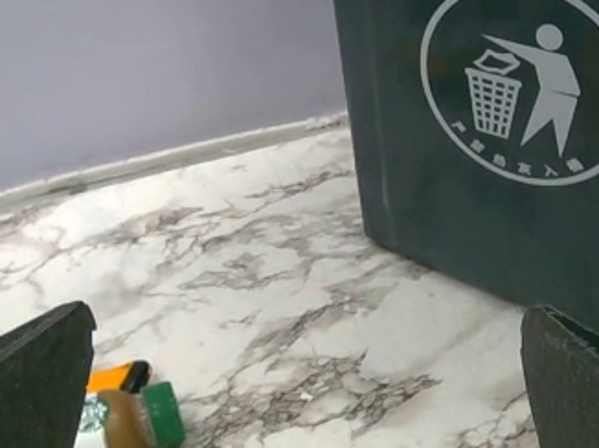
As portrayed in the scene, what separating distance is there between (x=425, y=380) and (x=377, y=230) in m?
0.137

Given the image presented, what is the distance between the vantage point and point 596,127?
389mm

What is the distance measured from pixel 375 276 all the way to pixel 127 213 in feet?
0.792

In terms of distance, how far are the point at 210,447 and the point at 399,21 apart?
29.3 centimetres

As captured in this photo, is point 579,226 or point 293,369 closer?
point 579,226

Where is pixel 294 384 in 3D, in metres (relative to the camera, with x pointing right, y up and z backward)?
(-0.003, -0.111, -0.498)

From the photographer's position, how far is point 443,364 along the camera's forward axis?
0.498 meters

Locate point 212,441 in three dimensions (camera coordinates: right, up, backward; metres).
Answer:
(-0.056, -0.141, -0.469)

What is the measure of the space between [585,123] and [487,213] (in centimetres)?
10.8

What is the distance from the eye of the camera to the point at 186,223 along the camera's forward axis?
0.645 m

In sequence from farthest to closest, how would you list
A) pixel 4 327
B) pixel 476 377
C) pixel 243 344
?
pixel 4 327
pixel 243 344
pixel 476 377

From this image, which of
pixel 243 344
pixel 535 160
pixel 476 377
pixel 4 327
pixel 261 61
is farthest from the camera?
pixel 261 61

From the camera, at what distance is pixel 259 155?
719 mm

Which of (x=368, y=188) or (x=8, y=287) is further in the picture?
(x=8, y=287)

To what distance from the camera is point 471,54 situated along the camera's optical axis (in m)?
0.410

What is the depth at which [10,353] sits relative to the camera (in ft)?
0.380

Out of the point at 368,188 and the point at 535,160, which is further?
the point at 368,188

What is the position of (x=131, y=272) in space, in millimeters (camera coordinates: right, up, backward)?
(-138, -40, -602)

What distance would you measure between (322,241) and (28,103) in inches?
12.04

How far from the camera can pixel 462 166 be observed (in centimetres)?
46.9

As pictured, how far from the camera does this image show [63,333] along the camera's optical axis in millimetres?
136

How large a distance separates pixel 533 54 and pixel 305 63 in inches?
15.06

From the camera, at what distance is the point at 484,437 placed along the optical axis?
45.1 cm
